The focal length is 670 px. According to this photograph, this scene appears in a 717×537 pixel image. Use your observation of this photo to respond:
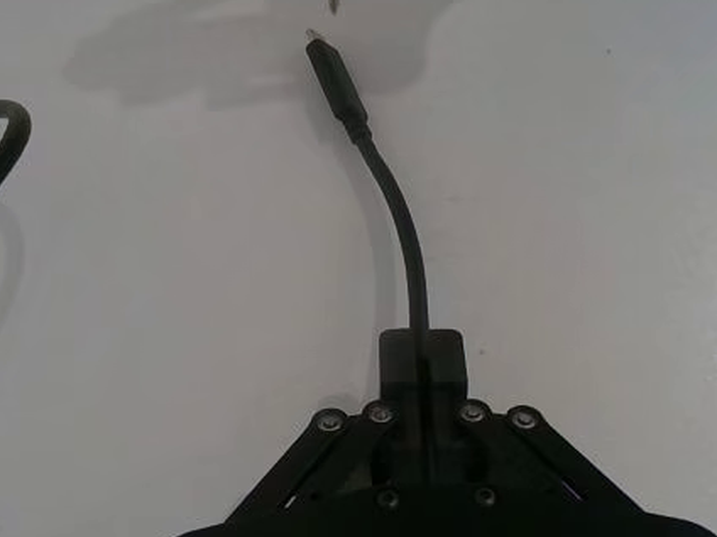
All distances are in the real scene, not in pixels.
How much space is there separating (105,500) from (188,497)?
2.5 centimetres

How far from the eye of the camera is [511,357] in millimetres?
203

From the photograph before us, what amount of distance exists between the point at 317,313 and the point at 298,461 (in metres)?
0.082

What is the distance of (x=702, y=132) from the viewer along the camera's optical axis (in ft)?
0.771

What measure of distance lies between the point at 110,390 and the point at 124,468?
0.026 meters

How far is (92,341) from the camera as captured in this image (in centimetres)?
22.1

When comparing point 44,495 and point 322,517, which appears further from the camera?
point 44,495

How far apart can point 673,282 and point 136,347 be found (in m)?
0.178

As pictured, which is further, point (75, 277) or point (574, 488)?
point (75, 277)

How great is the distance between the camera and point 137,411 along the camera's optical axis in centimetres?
21.0

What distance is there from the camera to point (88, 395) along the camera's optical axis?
213 millimetres

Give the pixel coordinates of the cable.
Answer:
(403, 225)

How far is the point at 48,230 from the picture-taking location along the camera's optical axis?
0.239m

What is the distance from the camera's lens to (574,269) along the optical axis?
0.216 meters

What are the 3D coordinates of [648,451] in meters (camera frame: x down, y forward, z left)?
(0.054, 0.189, -0.086)

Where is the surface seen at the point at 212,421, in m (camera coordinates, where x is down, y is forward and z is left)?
(0.047, 0.206, 0.045)

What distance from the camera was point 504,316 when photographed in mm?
209
